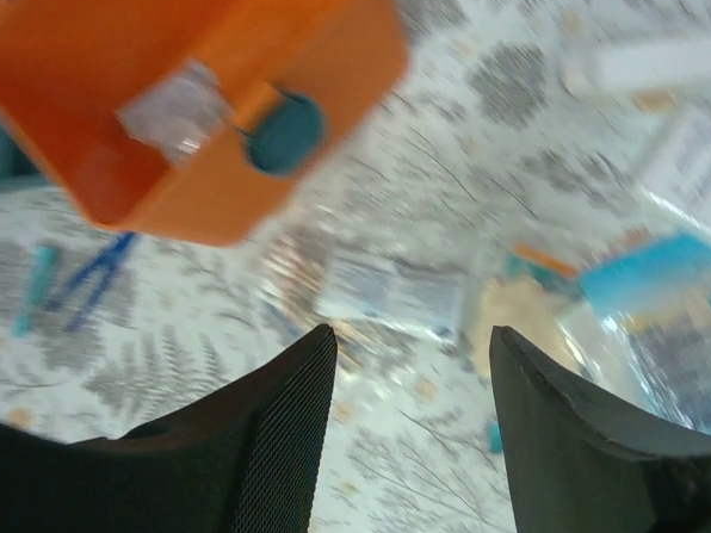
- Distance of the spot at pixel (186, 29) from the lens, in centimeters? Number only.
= 41.0
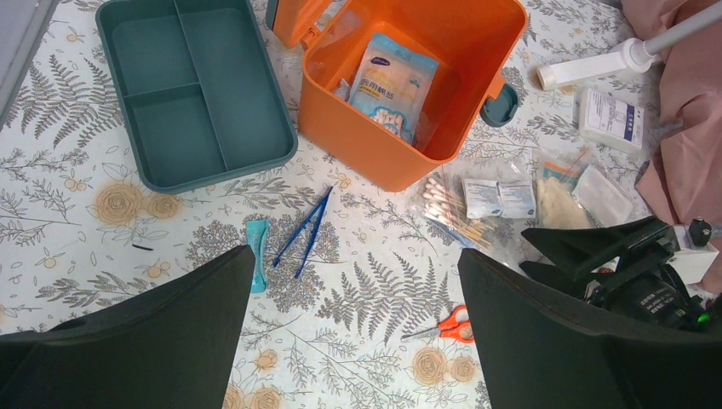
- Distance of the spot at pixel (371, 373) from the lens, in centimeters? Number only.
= 38.3
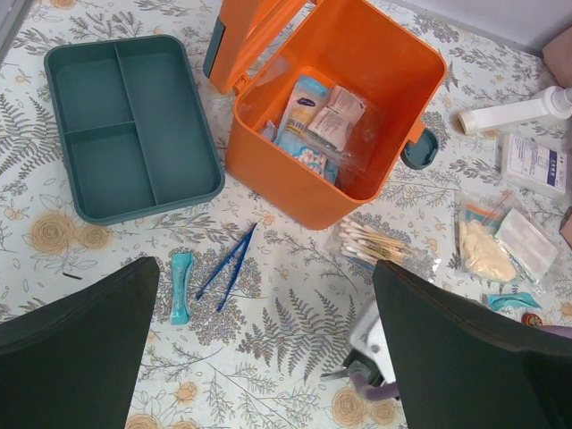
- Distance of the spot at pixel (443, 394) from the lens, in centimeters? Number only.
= 9.2
